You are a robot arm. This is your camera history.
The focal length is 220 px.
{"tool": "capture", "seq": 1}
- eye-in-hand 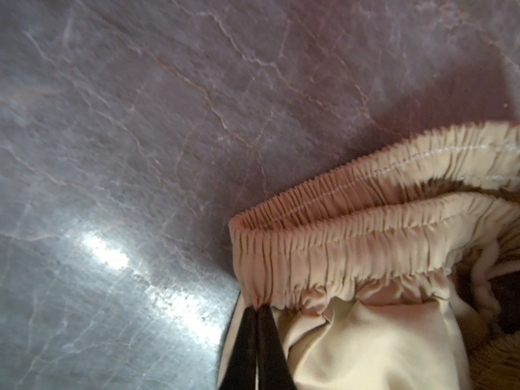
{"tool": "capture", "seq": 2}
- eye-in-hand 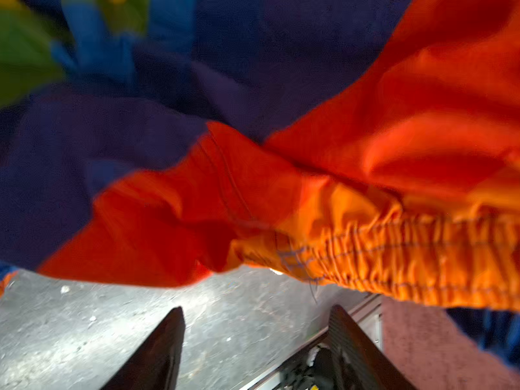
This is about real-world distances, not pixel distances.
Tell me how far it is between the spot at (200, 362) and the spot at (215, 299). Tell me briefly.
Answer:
Straight line: 8.4cm.
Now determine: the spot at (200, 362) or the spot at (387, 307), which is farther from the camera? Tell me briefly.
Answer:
the spot at (387, 307)
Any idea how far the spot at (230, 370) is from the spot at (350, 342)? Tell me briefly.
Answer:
About 36.7cm apart.
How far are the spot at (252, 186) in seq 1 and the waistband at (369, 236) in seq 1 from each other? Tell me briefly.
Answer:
About 5.7cm apart.
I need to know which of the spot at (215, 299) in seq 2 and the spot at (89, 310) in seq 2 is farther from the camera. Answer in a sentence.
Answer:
My answer is the spot at (215, 299) in seq 2.
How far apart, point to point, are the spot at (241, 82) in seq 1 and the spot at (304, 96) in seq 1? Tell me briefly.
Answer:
~2.7cm
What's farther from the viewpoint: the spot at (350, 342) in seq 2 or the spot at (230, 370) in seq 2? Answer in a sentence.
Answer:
The farther one is the spot at (230, 370) in seq 2.
